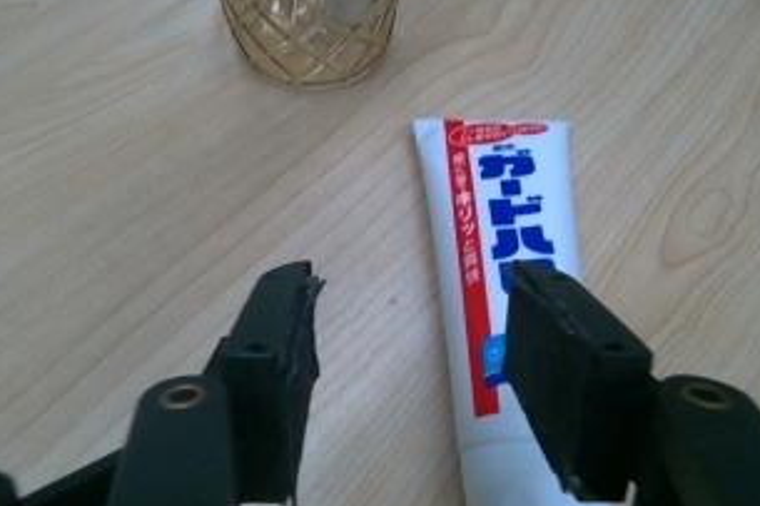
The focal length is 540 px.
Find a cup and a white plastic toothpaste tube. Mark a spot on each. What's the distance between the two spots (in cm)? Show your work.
Cup: at (310, 21), depth ≈ 20.2 cm
White plastic toothpaste tube: at (494, 163), depth ≈ 18.9 cm
Gap in the image plane ≈ 8.6 cm
Depth gap = 20.2 − 18.9 = 1.3 cm
Total distance = √(gap in the image plane² + depth gap²) = √(8.6² + 1.3²) = 8.7 cm
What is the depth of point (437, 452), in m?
0.171
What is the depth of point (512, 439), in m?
0.148
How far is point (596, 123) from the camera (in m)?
0.223
